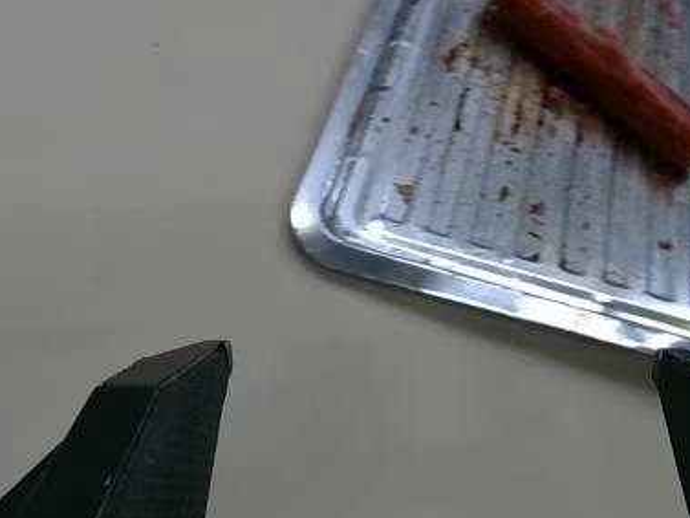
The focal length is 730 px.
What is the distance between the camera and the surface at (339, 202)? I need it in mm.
192

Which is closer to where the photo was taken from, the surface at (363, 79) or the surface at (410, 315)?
surface at (410, 315)

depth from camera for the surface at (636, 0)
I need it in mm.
265

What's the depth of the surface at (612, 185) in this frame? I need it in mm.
213

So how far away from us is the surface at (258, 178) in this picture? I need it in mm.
195

